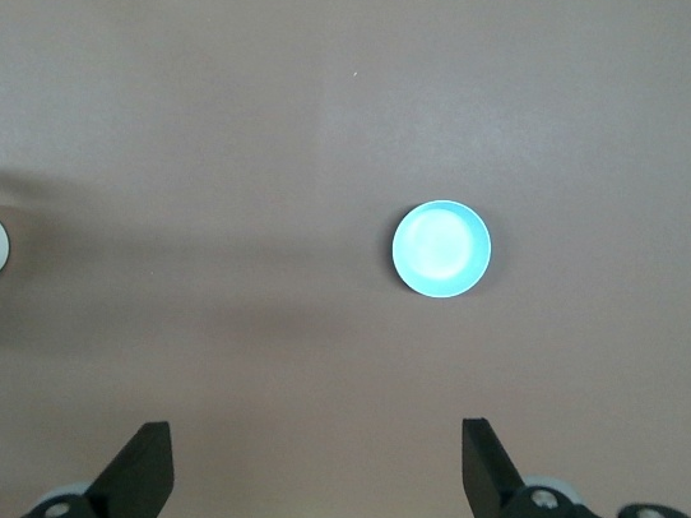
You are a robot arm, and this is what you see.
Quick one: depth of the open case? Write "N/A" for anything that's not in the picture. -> N/A
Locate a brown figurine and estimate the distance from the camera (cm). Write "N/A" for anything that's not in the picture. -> N/A
